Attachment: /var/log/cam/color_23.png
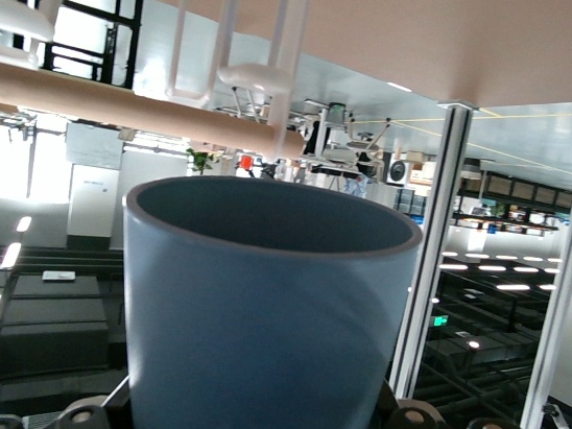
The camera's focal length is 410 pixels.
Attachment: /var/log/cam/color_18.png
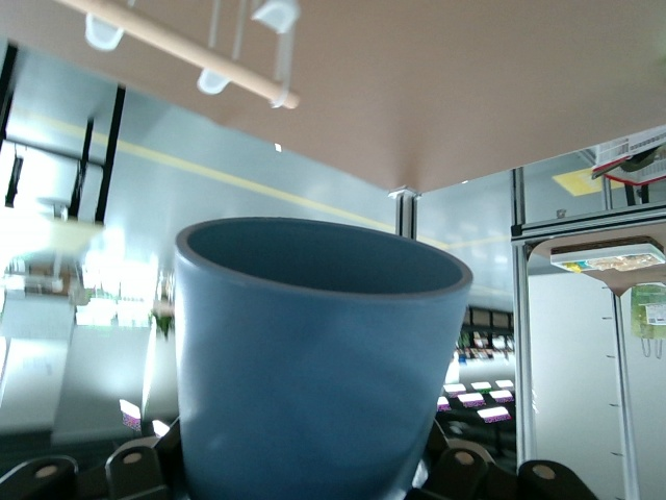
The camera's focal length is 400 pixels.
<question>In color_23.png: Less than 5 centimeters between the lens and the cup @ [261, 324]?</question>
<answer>no</answer>
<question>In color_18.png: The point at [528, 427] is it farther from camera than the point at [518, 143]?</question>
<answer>yes</answer>
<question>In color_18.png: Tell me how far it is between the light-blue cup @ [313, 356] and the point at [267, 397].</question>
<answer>Going straight from the light-blue cup @ [313, 356] to the point at [267, 397] covers 1.4 centimeters.</answer>
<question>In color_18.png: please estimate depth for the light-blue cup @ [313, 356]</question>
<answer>The depth of the light-blue cup @ [313, 356] is 7.8 centimeters.</answer>
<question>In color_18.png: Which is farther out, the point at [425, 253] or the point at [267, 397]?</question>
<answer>Of the point at [425, 253] and the point at [267, 397], the camera is farther from the point at [425, 253].</answer>
